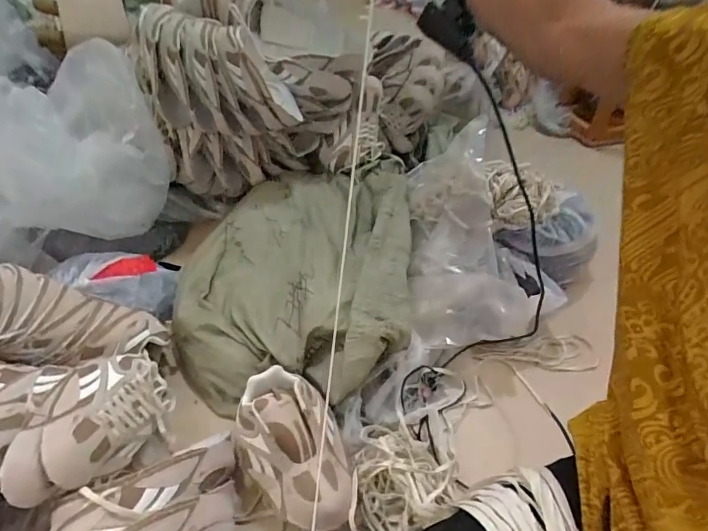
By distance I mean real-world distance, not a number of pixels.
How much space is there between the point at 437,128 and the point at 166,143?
2.695 feet

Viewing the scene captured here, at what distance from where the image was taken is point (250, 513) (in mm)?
654

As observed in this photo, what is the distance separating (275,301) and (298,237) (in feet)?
0.513

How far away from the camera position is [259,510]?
65.6 centimetres

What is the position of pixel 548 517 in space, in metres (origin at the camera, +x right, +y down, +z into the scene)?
(0.141, 0.183, 0.314)

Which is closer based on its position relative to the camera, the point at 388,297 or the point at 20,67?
the point at 388,297

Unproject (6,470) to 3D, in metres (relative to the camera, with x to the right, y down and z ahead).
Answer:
(-0.420, 0.248, 0.524)

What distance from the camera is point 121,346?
72.7 cm

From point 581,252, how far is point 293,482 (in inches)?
29.90

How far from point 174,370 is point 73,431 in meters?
0.255

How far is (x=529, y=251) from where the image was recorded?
0.896 metres

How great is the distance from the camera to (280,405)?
63.8cm

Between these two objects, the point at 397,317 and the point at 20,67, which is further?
the point at 20,67

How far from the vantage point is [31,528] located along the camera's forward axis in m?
0.624

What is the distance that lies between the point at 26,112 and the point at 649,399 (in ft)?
3.624

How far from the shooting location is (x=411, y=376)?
774 millimetres

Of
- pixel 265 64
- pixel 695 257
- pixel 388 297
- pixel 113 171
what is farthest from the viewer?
pixel 265 64

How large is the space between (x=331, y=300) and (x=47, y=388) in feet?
1.470

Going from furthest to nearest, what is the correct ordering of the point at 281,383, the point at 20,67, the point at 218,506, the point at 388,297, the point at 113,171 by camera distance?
the point at 20,67, the point at 113,171, the point at 388,297, the point at 281,383, the point at 218,506

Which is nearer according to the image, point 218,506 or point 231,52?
point 218,506

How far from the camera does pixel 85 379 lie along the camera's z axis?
65.0cm

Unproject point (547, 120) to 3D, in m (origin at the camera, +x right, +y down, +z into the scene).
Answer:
(0.722, -0.542, 1.619)

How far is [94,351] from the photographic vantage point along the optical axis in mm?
721
